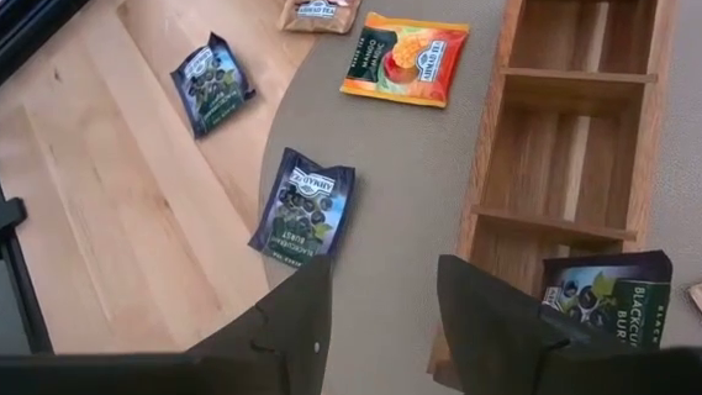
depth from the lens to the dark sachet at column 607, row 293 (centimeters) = 16
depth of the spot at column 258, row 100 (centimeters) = 32
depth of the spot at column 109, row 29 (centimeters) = 41
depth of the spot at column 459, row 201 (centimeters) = 25
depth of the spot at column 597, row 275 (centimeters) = 17
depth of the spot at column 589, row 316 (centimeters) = 17
